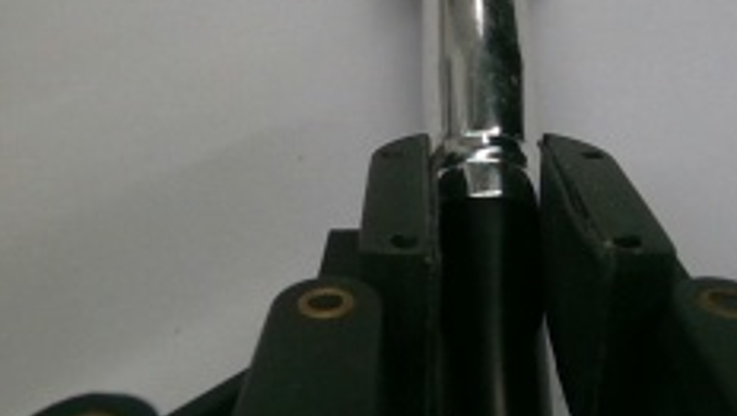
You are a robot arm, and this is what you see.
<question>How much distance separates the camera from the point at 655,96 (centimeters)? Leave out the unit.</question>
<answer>14</answer>
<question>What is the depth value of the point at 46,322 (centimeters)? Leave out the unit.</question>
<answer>13</answer>
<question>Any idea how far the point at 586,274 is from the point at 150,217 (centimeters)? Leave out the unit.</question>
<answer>9</answer>
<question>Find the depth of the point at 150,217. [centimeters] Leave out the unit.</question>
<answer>13</answer>
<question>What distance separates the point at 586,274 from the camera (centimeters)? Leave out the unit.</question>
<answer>7</answer>
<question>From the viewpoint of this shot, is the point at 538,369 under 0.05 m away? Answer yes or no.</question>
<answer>No</answer>
